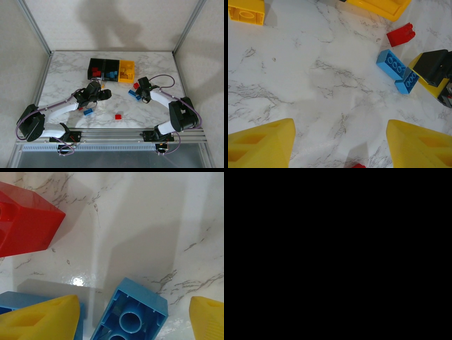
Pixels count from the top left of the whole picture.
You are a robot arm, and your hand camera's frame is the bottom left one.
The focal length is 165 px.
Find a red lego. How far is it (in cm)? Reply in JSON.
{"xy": [25, 225], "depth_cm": 8.8}
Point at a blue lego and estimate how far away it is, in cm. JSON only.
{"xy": [131, 312], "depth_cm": 8.8}
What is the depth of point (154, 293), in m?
0.11
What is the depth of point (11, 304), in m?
0.11
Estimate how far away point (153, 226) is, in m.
0.11
